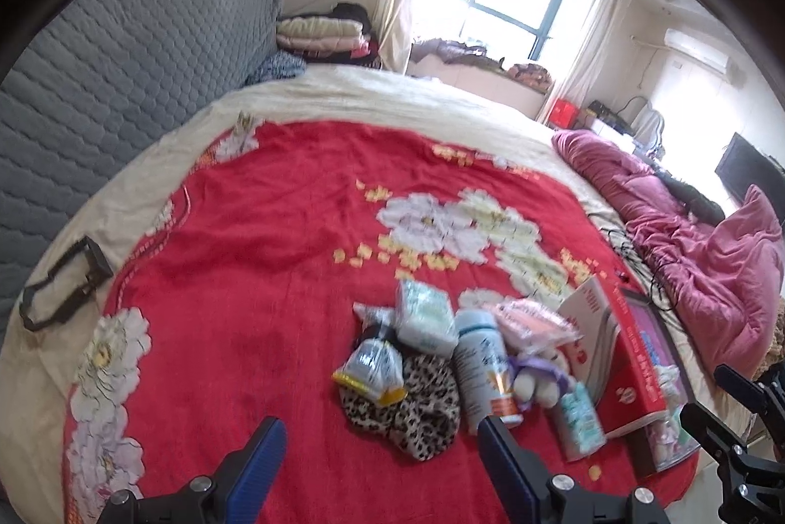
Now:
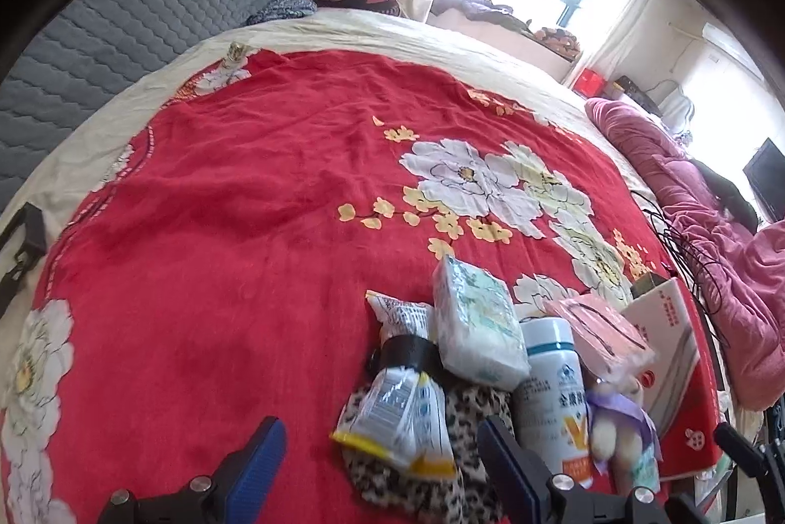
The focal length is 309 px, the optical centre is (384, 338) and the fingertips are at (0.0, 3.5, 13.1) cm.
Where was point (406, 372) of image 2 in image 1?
[375, 341]
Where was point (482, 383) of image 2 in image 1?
[426, 351]
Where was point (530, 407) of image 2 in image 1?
[464, 368]
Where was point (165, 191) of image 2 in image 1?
[211, 240]
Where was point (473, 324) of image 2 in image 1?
[416, 315]
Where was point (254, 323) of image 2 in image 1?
[283, 324]
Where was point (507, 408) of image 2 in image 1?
[449, 369]
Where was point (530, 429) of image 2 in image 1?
[466, 383]
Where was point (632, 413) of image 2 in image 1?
[546, 368]
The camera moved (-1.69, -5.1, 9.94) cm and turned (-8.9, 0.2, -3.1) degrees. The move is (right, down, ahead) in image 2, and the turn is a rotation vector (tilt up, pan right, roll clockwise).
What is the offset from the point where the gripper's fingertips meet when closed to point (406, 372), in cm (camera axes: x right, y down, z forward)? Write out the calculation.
In image 1: (375, 341)
Lens distortion: small
Without the rotation = (375, 341) rotated by (8.9, -0.2, 3.1) degrees = (375, 292)
Shift in y = 292 − 372 = -80 px
Pixels from centre = 292 − 338 = -46 px
Depth = (focal length × move down − pixels from centre × move ahead) / shift = (309 × (-5.1) − (-46) × 9.94) / (-80) = (-1575.9 − (-457.24)) / (-80) = -1118.66 / (-80) = 14.0 cm
Right of the camera = (x − centre x) × depth / focal length = (406 − 384) × 14.0 / 309 = 1.0 cm
Down from the camera = (y − centre y) × depth / focal length = (372 − 338) × 14.0 / 309 = 1.5 cm
Offset = (right, down, depth) − fingertips = (1.0, 1.5, 14.0) − (0.0, 3.5, 13.1) = (1.0, -2.0, 0.9) cm
Between the fingers? maybe
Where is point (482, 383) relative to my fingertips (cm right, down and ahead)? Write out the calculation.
In image 1: (426, 351)
Lens distortion: small
Without the rotation = (426, 351) rotated by (8.9, -0.2, 3.1) degrees = (426, 305)
Shift in y = 305 − 383 = -78 px
Pixels from centre = 305 − 338 = -33 px
Depth = (focal length × move down − pixels from centre × move ahead) / shift = (309 × (-5.1) − (-33) × 9.94) / (-78) = (-1575.9 − (-328.02)) / (-78) = -1247.88 / (-78) = 16.0 cm
Right of the camera ≈ 5.3 cm
Down from the camera ≈ 2.5 cm
Offset = (right, down, depth) − fingertips = (5.3, 2.5, 16.0) − (0.0, 3.5, 13.1) = (5.3, -1.0, 2.9) cm
Between the fingers? no
